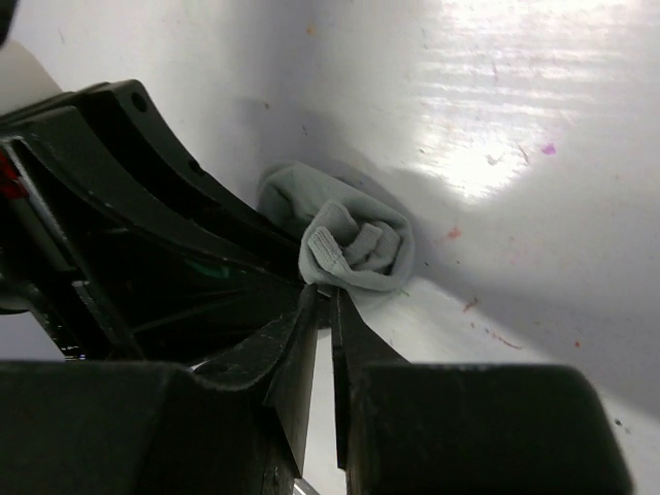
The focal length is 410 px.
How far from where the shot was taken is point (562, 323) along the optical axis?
0.124 m

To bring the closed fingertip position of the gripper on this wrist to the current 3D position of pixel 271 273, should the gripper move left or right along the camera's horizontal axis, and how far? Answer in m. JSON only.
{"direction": "left", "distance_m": 0.020}

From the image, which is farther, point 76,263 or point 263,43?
point 263,43

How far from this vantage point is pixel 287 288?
0.529 feet

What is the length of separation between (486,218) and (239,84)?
0.438 ft

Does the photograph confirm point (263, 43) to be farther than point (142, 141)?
Yes

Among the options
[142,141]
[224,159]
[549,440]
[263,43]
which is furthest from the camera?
[224,159]

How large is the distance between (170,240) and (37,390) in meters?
0.107

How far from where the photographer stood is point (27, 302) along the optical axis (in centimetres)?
13.9

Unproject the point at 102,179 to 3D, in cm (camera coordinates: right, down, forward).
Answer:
(-7.3, -2.0, 12.5)

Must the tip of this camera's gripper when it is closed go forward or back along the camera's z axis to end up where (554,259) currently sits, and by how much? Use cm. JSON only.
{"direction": "back", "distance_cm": 3.1}

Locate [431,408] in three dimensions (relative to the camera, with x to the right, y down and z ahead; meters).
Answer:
(0.007, 0.013, 0.032)

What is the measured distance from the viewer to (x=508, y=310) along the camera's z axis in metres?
0.136

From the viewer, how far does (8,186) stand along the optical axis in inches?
4.72

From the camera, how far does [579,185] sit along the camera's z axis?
10.7 cm

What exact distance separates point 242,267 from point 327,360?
102 mm

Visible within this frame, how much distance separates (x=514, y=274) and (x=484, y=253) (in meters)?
0.012

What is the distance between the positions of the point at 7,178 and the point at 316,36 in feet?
0.366

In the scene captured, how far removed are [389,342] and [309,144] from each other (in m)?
0.108

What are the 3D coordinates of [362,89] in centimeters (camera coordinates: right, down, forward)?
(0.9, -5.6, 14.5)

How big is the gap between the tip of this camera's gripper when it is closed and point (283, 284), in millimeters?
19

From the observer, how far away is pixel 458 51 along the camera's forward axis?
4.58 inches

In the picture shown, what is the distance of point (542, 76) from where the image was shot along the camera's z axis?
0.340 feet

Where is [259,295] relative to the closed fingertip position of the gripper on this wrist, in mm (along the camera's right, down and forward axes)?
(-26, 1, 11)

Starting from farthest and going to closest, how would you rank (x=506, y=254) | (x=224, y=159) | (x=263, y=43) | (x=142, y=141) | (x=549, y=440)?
(x=224, y=159) → (x=263, y=43) → (x=142, y=141) → (x=506, y=254) → (x=549, y=440)

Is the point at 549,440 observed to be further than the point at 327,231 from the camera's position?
No

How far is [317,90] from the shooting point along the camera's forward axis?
0.160m
